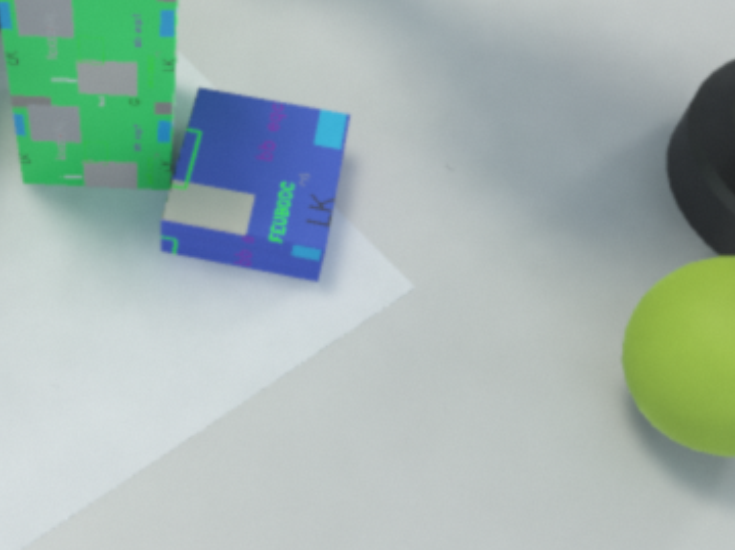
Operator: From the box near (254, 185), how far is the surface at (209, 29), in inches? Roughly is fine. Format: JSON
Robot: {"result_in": 5}
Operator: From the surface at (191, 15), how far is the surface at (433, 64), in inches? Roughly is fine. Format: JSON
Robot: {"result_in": 5}
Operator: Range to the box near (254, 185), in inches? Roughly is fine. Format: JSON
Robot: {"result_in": 21}
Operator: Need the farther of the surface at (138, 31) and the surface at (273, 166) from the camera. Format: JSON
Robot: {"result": "surface at (273, 166)"}
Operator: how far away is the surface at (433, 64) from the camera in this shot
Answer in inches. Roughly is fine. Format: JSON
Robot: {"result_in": 25}
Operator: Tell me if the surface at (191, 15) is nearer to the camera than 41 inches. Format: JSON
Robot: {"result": true}
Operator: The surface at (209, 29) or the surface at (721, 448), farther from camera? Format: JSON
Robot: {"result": "surface at (209, 29)"}
